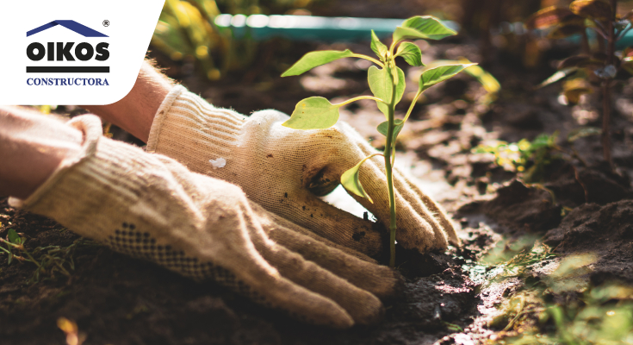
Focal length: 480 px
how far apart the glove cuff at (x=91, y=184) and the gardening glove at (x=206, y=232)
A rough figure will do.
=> approx. 8 cm
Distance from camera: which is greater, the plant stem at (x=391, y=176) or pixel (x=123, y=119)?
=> pixel (x=123, y=119)
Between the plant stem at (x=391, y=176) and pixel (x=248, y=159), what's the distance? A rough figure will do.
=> approx. 14 cm
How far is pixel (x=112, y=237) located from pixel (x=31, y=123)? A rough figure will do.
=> approx. 9 cm
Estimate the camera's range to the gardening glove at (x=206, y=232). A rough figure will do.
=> approx. 31 cm
